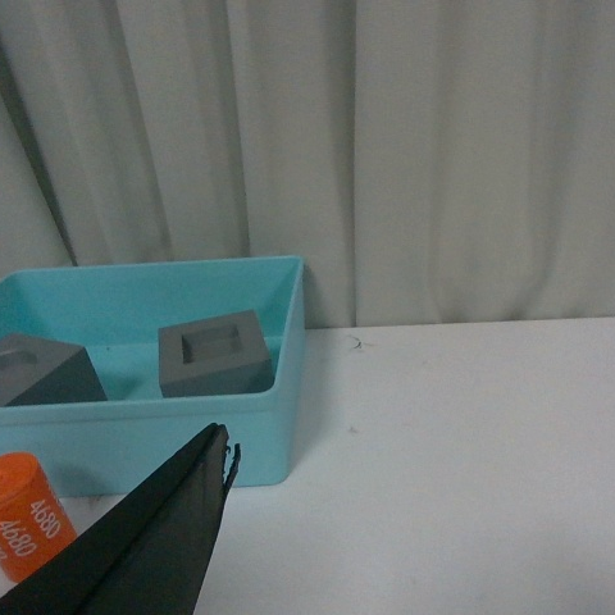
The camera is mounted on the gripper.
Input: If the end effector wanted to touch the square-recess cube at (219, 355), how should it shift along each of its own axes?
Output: left by 5.6 inches, down by 7.3 inches, forward by 11.5 inches
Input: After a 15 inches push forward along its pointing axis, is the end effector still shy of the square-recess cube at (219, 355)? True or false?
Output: false
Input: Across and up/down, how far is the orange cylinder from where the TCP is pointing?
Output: left by 9.2 inches, down by 7.5 inches
